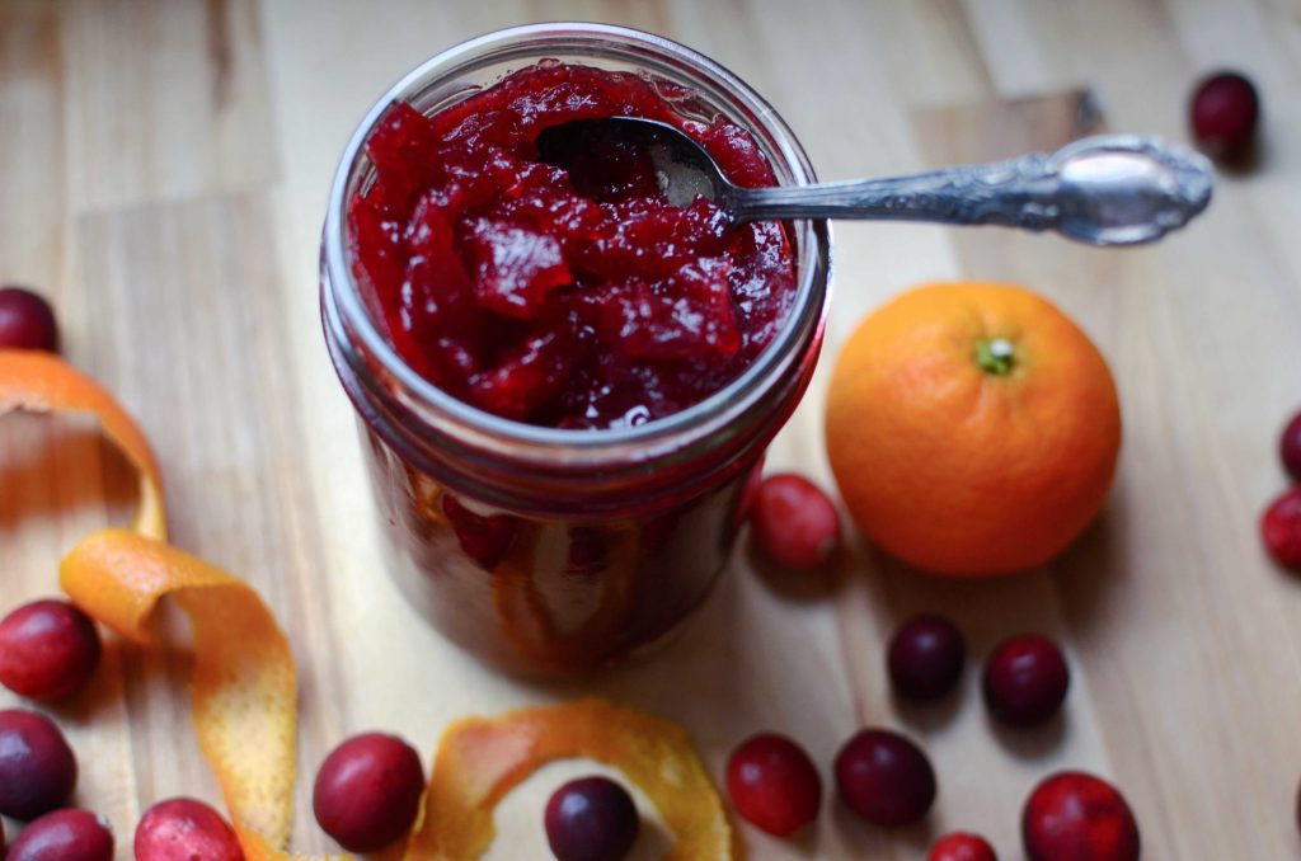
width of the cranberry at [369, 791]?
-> 2 cm
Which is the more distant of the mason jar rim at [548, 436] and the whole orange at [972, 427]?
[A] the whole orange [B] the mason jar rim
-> A
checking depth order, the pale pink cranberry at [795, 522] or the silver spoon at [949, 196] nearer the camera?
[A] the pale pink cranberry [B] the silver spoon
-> B
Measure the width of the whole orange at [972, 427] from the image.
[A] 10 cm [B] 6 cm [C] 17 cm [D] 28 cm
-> B
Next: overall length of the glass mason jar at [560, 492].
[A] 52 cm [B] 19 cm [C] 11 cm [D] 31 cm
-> C
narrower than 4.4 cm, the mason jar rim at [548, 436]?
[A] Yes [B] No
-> B
